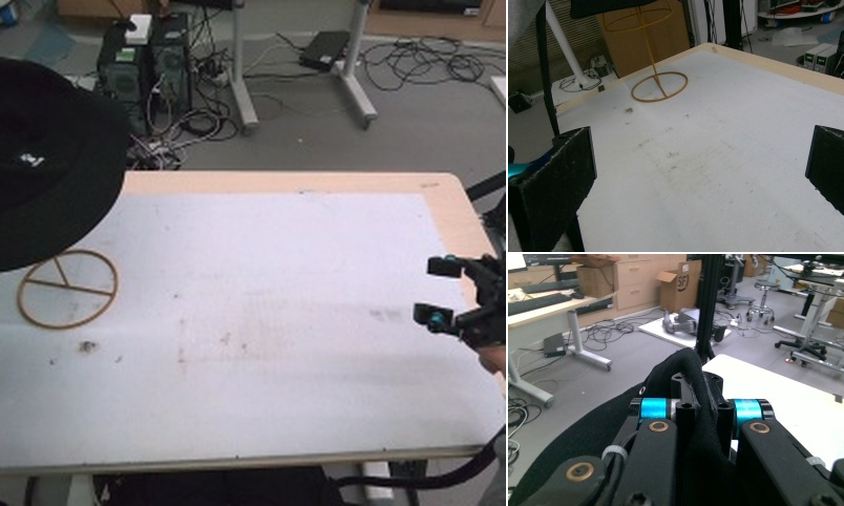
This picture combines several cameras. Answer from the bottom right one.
[request] How much distance lies between pixel column 757, row 336 and pixel column 791, row 376, point to point? (in m) Return JSON.
[reply] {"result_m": 0.85}
[request] Pixel column 791, row 376 — depth? (in m) Return JSON.
[reply] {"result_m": 2.03}
[request] How far does pixel column 651, row 413 lie from the point of view of this shot? (in m) Return JSON.
[reply] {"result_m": 0.09}
[request] Distance of pixel column 633, row 343 from the lens? (in m) Return JSON.
[reply] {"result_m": 2.42}
[request] From where this photo was taken, how far away is pixel column 757, row 336? (in m) Return JSON.
[reply] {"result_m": 2.72}
[request] What distance is pixel column 730, row 288 from the camera at? (in m) Return JSON.
[reply] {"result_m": 3.80}
[request] how far between pixel column 730, row 288 and pixel column 531, row 456
(in m) Return JSON.
[reply] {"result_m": 3.64}
